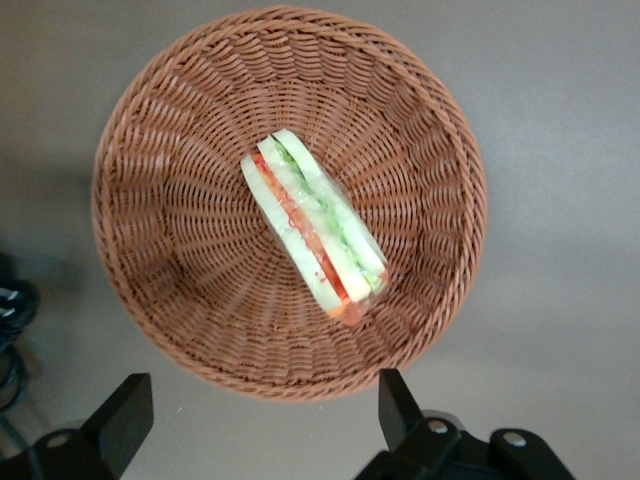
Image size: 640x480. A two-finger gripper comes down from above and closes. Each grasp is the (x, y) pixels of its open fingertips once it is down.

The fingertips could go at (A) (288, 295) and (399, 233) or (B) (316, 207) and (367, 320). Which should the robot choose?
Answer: A

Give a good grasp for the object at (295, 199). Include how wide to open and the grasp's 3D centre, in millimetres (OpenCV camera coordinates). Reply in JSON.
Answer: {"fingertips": [[298, 282], [375, 229]], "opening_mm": 58, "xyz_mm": [8, 7, 238]}

